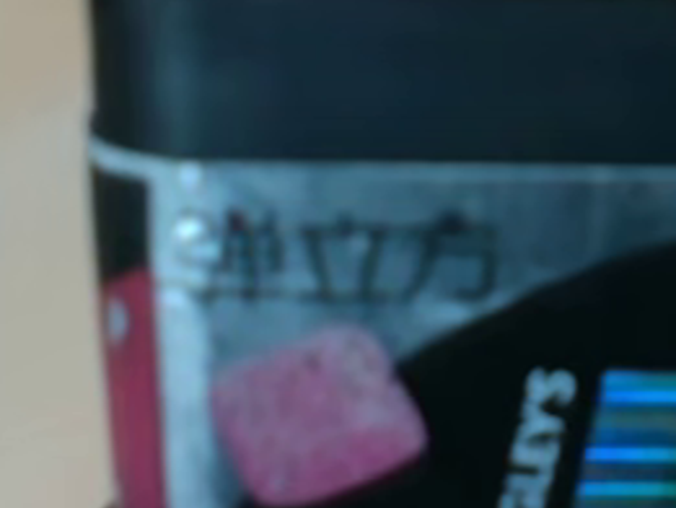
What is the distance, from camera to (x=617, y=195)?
6.7 centimetres

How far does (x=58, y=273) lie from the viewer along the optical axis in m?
0.304

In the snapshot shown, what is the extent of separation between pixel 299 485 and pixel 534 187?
0.018m

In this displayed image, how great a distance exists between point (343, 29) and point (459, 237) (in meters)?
0.010

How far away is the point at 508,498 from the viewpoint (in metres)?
0.074

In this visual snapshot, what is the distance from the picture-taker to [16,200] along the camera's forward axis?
300 mm

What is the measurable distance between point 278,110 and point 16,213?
0.794ft

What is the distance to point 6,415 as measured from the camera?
31.3cm

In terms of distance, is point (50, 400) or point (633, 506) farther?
point (50, 400)

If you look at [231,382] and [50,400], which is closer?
[231,382]

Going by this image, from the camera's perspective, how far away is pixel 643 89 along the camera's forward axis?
6.5 cm

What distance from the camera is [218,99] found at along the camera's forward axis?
0.066m

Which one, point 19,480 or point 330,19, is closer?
point 330,19

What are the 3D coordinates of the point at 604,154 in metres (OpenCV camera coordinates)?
(0.011, -0.004, 0.066)

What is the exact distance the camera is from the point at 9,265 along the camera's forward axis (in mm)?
304

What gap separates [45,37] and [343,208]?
0.233 metres

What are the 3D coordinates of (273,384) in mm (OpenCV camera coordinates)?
(-3, 6, 71)

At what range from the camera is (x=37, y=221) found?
0.301m

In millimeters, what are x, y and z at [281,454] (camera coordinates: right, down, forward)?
(-3, 9, 73)
